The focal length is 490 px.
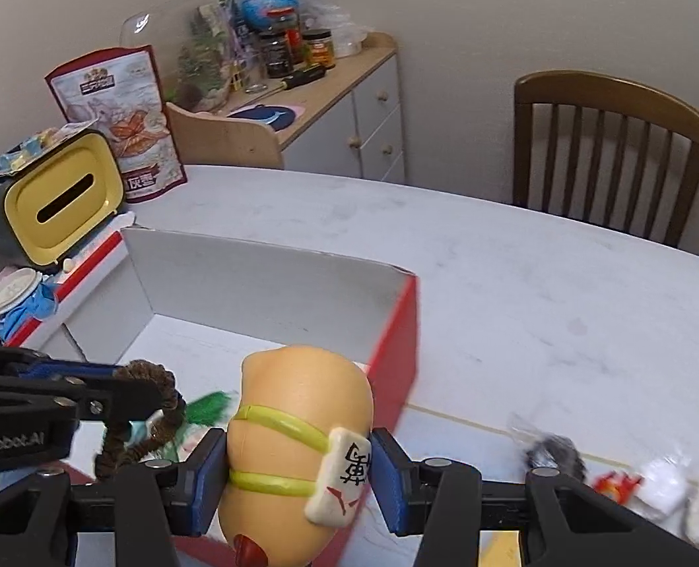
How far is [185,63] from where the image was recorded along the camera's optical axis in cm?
83.7

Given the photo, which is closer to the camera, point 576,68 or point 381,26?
point 576,68

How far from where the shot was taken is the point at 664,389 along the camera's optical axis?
37.3 centimetres

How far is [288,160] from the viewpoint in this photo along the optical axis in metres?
0.770

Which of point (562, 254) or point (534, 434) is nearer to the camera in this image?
point (534, 434)

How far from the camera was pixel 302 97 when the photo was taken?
887 millimetres

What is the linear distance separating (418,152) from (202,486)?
4.207 ft

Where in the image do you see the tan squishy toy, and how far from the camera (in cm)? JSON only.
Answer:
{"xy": [294, 411], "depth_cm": 12.5}

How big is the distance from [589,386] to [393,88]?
0.952 m

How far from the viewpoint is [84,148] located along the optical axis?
0.583 meters

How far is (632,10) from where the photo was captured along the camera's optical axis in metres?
0.843

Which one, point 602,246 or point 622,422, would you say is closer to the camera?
point 622,422

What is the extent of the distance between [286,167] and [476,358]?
1.552ft

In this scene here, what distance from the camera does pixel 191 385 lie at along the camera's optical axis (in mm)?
429

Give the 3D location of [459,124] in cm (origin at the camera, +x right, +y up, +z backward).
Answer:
(28.4, 40.4, -120.1)

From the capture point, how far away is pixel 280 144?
2.415ft

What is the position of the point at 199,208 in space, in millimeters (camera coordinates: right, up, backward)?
(-208, 108, -670)

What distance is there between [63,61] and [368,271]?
69.1 cm
